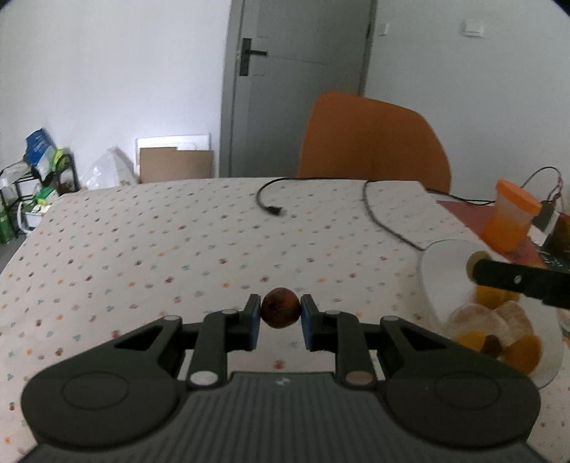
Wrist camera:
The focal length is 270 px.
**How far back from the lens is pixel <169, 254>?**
256 mm

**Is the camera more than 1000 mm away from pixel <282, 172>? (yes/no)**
Yes

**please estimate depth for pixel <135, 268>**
234 mm

